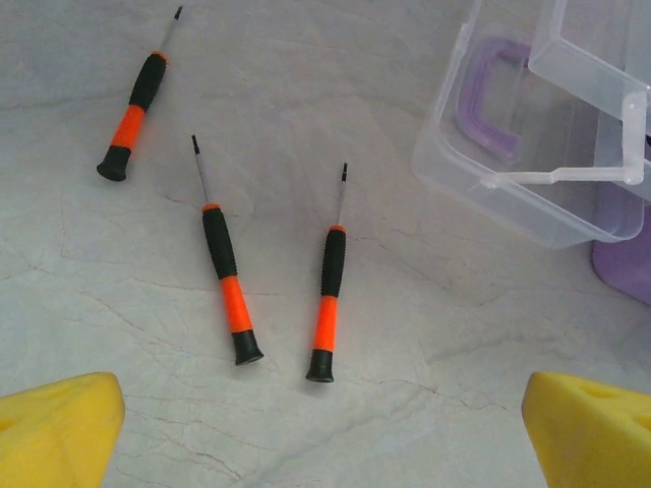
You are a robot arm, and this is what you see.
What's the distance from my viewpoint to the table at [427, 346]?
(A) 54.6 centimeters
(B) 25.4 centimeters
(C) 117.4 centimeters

B

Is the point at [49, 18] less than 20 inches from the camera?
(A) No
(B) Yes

B

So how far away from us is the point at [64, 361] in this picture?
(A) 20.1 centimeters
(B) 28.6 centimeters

A

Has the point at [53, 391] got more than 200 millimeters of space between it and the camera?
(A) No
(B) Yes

A

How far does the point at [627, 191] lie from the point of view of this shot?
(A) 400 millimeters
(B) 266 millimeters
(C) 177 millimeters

B

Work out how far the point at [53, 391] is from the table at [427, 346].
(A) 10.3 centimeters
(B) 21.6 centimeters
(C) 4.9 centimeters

B

